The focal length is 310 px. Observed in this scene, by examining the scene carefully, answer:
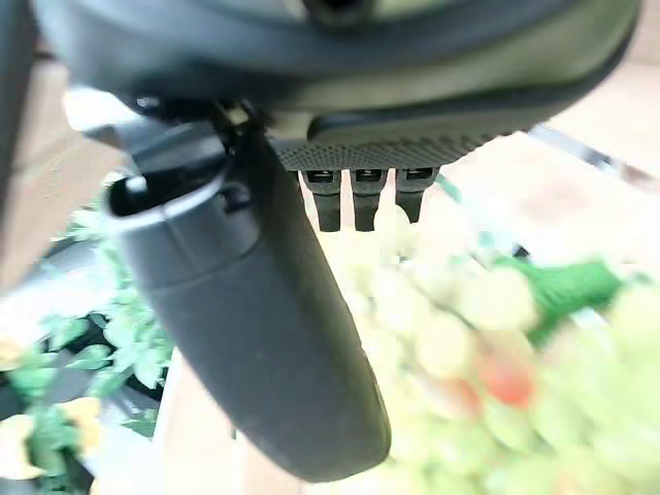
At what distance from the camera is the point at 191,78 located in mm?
48

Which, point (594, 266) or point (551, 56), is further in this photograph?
point (594, 266)

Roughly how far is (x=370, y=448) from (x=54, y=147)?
0.213m

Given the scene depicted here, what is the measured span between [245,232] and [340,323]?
35 mm

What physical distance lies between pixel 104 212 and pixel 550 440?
0.157 metres

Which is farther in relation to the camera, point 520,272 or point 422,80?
point 520,272

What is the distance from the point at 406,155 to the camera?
0.258ft

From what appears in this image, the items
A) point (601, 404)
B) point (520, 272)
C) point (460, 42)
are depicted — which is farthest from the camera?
point (520, 272)

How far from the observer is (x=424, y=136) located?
2.45 inches

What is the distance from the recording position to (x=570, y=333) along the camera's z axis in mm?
126

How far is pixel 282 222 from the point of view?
2.43 inches

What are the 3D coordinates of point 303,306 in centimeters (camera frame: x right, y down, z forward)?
(-0.5, 1.1, 6.7)

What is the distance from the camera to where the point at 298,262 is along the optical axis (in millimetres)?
65

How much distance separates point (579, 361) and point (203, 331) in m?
0.135

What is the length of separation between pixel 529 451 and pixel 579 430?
2.1cm

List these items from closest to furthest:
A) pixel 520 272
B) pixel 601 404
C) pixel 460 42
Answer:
pixel 460 42 → pixel 601 404 → pixel 520 272

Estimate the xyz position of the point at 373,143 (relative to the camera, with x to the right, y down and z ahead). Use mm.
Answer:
(11, -26, 72)

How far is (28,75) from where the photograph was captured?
0.442 feet

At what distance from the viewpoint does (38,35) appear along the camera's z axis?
0.415 feet

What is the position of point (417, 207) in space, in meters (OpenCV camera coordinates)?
(0.043, -0.024, 0.150)

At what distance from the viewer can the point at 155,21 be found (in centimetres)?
4.3

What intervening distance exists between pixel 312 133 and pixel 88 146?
18.4 centimetres

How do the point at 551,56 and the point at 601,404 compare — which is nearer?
the point at 551,56
